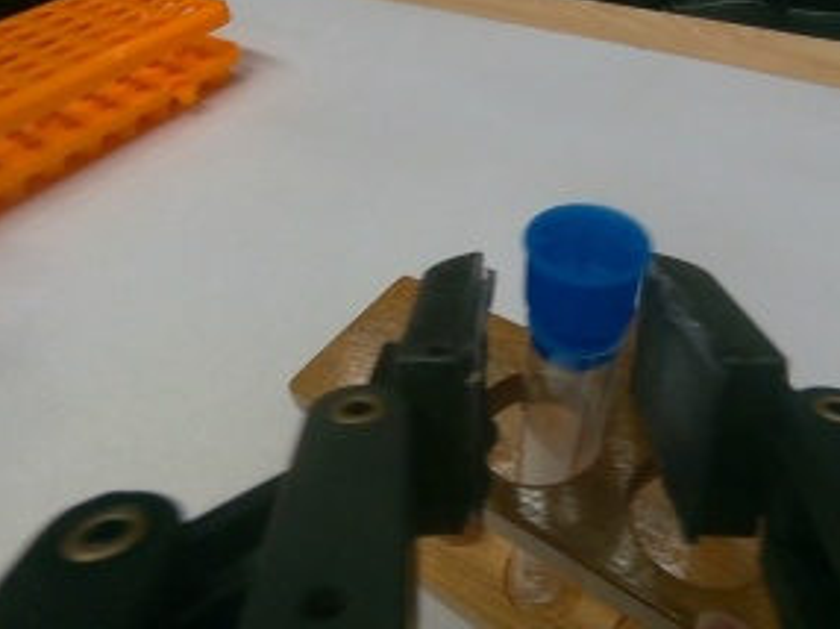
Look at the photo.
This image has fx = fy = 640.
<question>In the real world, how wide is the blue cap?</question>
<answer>12 mm.</answer>
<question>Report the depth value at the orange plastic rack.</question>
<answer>310 mm.</answer>
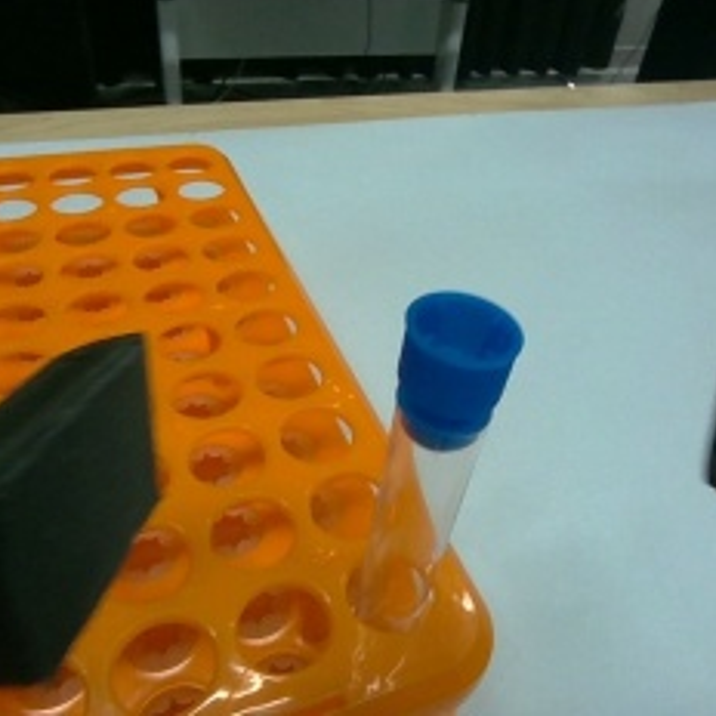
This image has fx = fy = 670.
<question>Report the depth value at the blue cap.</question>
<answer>93 mm.</answer>
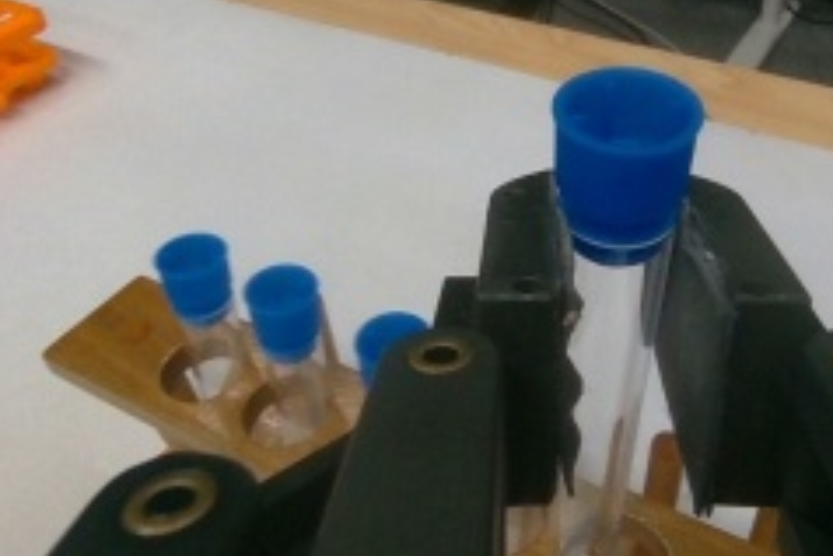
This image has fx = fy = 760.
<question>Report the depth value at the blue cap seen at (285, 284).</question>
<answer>172 mm.</answer>
